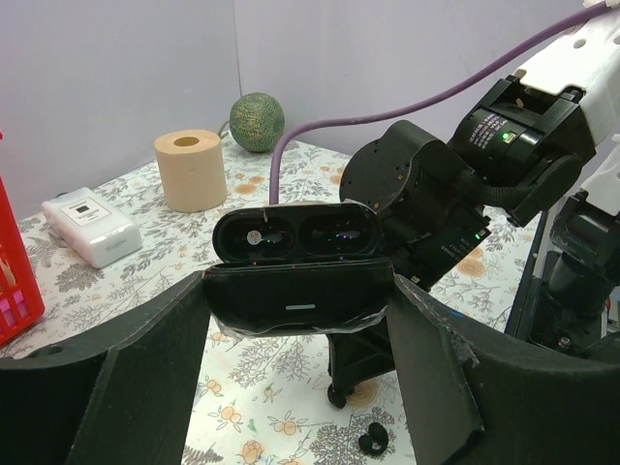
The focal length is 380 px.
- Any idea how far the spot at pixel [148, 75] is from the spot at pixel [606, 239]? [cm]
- Approx. 78.7 centimeters.
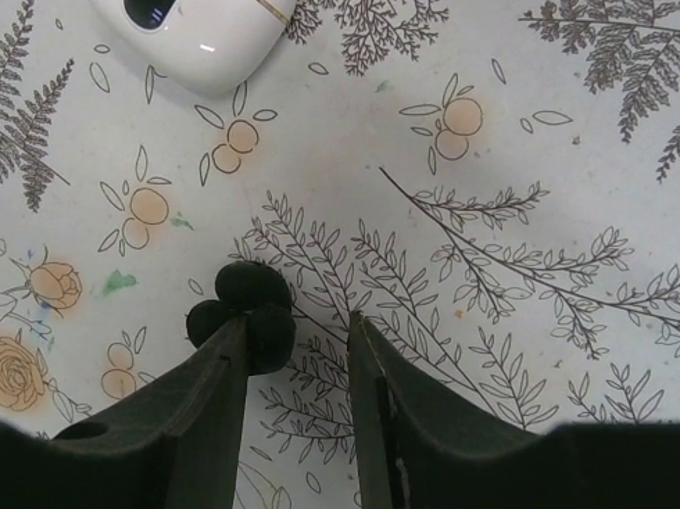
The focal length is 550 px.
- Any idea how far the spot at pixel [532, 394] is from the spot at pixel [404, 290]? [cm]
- Approx. 4.6 centimeters.
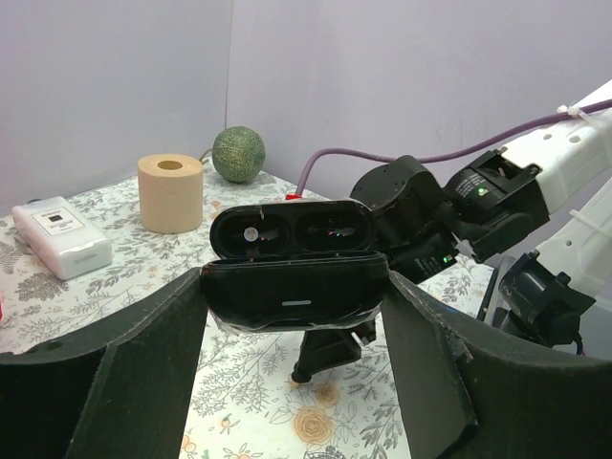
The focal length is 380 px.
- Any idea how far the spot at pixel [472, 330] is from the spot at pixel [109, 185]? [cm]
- Approx. 79.9 centimeters.
